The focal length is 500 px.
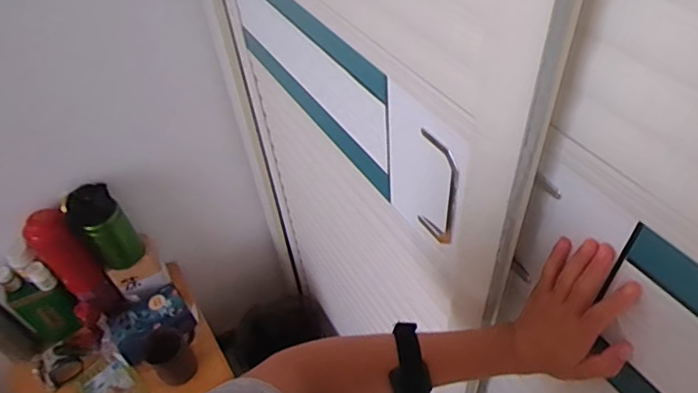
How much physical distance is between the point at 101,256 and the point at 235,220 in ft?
0.993

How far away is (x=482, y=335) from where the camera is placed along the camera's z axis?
48.3 centimetres

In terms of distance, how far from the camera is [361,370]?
0.459 m

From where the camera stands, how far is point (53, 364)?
3.601 ft

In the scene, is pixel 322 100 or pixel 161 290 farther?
pixel 161 290

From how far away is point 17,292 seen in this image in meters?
1.035

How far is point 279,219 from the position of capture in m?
1.255

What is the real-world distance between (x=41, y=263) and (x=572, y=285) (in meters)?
1.024

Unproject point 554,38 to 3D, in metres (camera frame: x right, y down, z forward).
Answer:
(0.118, -0.091, 0.287)

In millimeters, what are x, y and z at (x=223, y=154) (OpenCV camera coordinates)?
(-277, -93, 1102)

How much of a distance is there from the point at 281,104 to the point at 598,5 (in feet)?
2.463

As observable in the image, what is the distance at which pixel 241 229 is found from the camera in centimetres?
125.1

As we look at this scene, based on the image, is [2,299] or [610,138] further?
[2,299]

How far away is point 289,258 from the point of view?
1363 mm

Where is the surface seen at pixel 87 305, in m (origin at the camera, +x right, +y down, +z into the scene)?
(-0.589, 0.247, 1.128)

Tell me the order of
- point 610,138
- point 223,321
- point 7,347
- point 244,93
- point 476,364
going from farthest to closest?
point 223,321 → point 7,347 → point 244,93 → point 476,364 → point 610,138

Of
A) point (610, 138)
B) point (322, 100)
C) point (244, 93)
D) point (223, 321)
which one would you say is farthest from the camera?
point (223, 321)

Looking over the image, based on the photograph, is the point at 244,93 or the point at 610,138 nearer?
the point at 610,138

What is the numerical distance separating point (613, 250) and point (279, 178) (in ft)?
2.749

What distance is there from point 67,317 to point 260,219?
0.490 meters

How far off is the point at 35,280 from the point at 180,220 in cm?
31.0

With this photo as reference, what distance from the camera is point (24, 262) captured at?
1.013 meters

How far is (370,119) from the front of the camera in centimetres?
56.5
